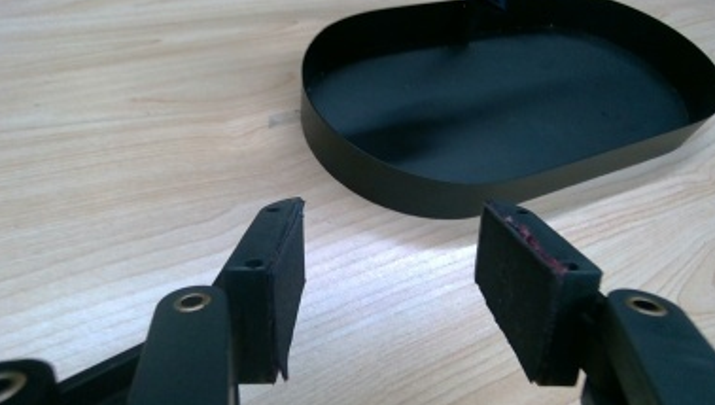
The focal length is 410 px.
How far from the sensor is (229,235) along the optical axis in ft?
0.626

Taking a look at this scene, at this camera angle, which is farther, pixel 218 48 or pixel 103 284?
pixel 218 48

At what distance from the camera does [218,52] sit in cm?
27.3

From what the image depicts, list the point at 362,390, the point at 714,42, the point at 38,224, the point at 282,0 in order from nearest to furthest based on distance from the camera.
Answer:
1. the point at 362,390
2. the point at 38,224
3. the point at 282,0
4. the point at 714,42

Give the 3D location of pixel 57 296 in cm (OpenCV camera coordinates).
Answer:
(-12.1, 3.8, 16.3)

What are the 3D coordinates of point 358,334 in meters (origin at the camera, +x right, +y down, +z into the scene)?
(0.000, 0.055, 0.171)

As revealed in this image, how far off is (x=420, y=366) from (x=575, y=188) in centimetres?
14.7

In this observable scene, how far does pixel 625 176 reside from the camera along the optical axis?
0.833ft

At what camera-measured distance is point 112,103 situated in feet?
0.759

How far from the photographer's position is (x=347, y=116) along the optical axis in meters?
0.249

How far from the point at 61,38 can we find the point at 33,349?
0.205 m

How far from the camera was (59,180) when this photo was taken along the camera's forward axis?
19.6 cm

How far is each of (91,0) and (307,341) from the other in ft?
0.945

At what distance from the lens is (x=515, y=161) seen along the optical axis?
9.66 inches

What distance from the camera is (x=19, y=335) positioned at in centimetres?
15.2

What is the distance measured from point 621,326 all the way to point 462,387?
0.116m

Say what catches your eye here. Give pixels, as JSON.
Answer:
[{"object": "black oval tray", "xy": [481, 193]}]

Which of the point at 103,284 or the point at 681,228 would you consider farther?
the point at 681,228
